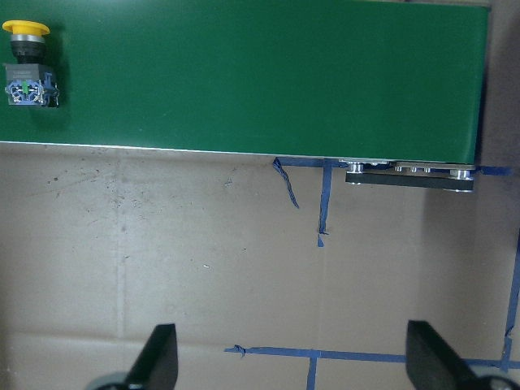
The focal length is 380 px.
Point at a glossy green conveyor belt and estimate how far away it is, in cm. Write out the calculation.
Pixel: (304, 77)
Endpoints: (53, 65), (481, 85)
Size in pixels = sqrt((481 - 53)^2 + (85 - 65)^2) = 428 px
Real size: about 42.6 cm
Depth = focal length * real size / size in pixels = 380 * 42.6 / 428 = 37.8 cm
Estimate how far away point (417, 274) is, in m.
0.461
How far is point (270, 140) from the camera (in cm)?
37.8
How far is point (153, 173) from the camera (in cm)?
45.7
